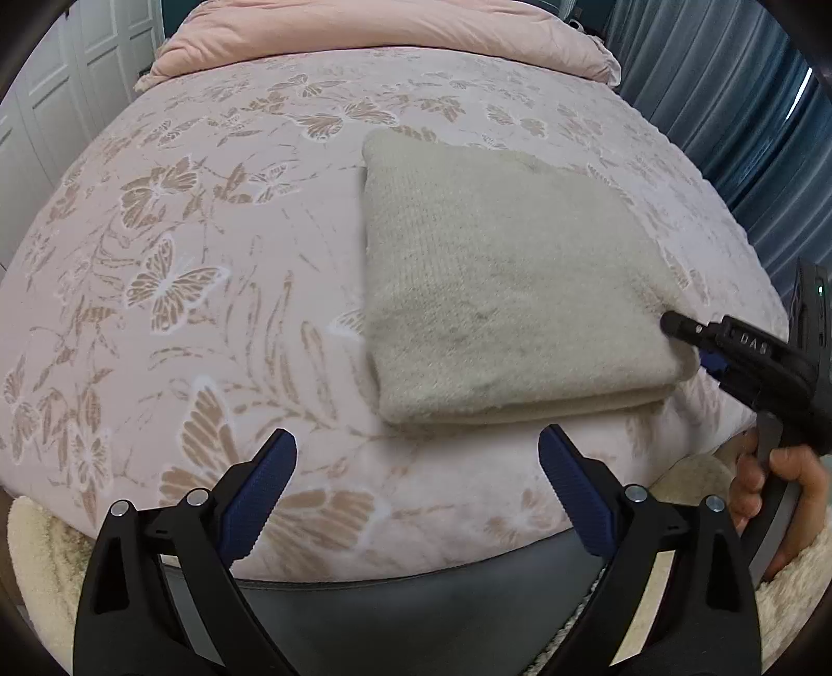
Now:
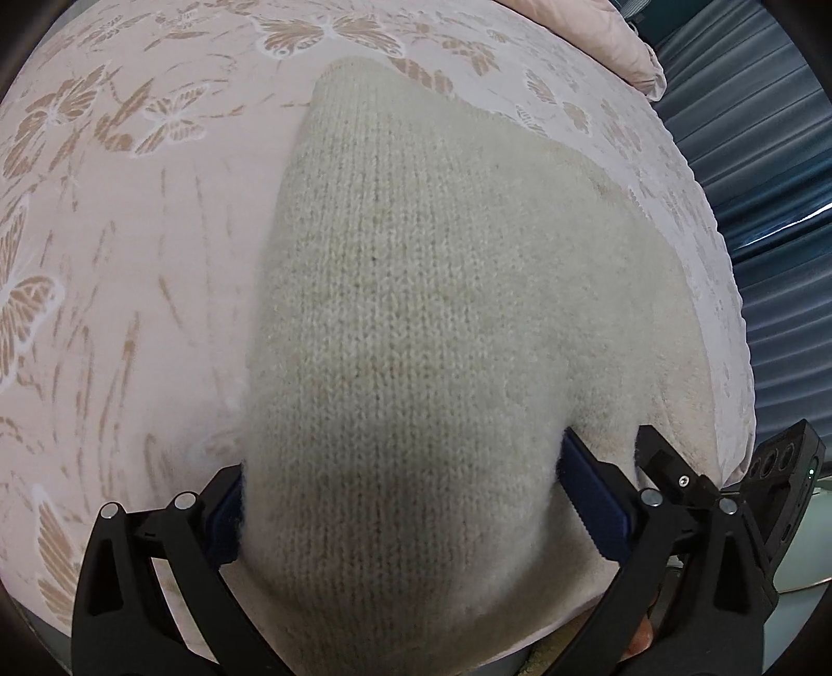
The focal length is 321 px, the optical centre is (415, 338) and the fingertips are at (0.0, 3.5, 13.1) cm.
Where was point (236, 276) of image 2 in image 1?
[344, 247]
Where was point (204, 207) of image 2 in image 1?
[316, 221]
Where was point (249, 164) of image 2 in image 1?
[334, 200]
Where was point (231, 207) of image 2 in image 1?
[331, 219]
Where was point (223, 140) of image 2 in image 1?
[314, 190]
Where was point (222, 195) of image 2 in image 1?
[325, 215]
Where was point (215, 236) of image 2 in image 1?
[327, 233]
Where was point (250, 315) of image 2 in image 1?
[357, 261]
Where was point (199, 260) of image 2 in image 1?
[322, 243]
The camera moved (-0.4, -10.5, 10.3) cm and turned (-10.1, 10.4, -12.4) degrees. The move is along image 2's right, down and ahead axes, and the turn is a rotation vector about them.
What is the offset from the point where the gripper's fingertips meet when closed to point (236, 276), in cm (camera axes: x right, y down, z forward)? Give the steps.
In image 1: (344, 247)
Lens distortion: large, but it mostly cancels out here
Corrected for the turn = (344, 247) rotated by (10.1, -10.4, 12.4) degrees = (303, 153)
Parallax in y = 153 − 276 = -123 px
Pixels from centre = 153 − 338 = -185 px
Depth = (focal length × move down − pixels from centre × move ahead) / parallax = (321 × (-10.5) − (-185) × 10.3) / (-123) = (-3370.5 − (-1905.5)) / (-123) = -1465 / (-123) = 11.9 cm
Right of the camera ≈ -7.5 cm
Down from the camera ≈ -2.6 cm
From the fingertips = (right, down, depth) − fingertips = (-7.5, -2.6, 11.9) − (0.0, 3.5, 13.1) = (-7.5, -6.1, -1.2) cm
Between the fingers? no
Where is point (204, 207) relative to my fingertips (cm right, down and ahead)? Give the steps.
In image 1: (316, 221)
Lens distortion: too large to triangulate
Depth by eye ≈ 11.6 cm
Right of the camera ≈ -9.8 cm
Down from the camera ≈ -6.1 cm
From the fingertips = (right, down, depth) − fingertips = (-9.8, -6.1, 11.6) − (0.0, 3.5, 13.1) = (-9.8, -9.6, -1.5) cm
Between the fingers? no
